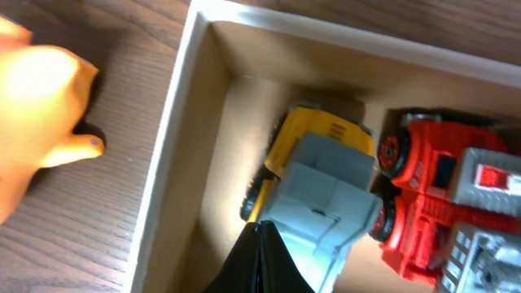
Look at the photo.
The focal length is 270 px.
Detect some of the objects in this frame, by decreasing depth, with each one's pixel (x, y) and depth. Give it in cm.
white box: [238, 67]; 17.4 cm
red toy truck: [417, 219]; 14.4 cm
orange toy: [45, 90]; 14.1 cm
yellow gray toy truck: [313, 181]; 11.8 cm

